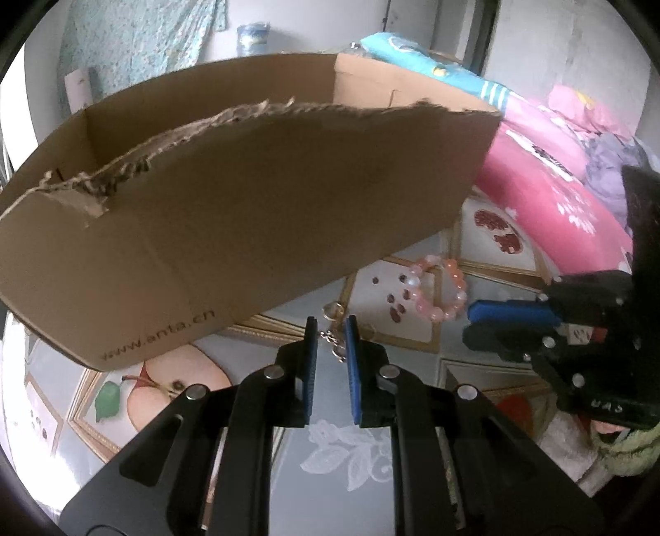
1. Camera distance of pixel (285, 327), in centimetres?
Around 14.2 centimetres.
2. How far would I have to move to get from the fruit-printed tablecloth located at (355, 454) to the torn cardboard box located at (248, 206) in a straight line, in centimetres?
Roughly 12.3 centimetres.
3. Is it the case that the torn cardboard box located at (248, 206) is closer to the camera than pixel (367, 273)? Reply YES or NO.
YES.
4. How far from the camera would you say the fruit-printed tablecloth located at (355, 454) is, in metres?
0.100 metres.
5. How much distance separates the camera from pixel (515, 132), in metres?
0.445 metres.
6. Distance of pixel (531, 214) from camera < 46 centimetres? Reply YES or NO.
YES.
